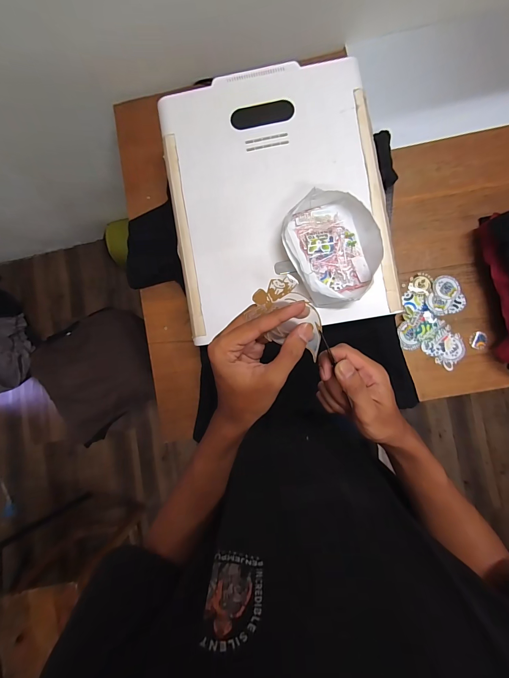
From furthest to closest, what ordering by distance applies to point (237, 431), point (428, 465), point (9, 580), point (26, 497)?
point (26, 497) > point (9, 580) > point (428, 465) > point (237, 431)

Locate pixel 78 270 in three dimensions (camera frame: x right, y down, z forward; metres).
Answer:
(-0.967, -0.377, 1.623)

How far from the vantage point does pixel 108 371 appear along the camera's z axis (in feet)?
3.38

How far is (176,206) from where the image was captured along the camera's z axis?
582 millimetres

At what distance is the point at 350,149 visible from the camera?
0.56m

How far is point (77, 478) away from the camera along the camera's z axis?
1521 millimetres

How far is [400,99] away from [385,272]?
0.67 metres

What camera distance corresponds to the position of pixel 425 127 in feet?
2.81

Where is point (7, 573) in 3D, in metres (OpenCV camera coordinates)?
(-1.063, 1.012, 1.270)

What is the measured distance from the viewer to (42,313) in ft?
5.13

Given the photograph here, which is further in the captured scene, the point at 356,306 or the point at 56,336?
the point at 56,336

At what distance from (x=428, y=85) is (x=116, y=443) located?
6.258ft

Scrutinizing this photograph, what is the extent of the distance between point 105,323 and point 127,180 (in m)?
0.47

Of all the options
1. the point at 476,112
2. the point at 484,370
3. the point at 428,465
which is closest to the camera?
the point at 428,465

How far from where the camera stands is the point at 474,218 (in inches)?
27.67

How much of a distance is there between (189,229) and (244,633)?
1.875 ft

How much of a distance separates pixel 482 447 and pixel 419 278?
1.19m

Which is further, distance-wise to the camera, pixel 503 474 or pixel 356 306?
pixel 503 474

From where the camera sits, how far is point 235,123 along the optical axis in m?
0.58

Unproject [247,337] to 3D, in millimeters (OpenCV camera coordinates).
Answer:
(-6, -2, 275)

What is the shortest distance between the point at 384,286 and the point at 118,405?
0.94 metres

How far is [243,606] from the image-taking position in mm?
224

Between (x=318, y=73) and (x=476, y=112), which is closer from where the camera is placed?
(x=318, y=73)
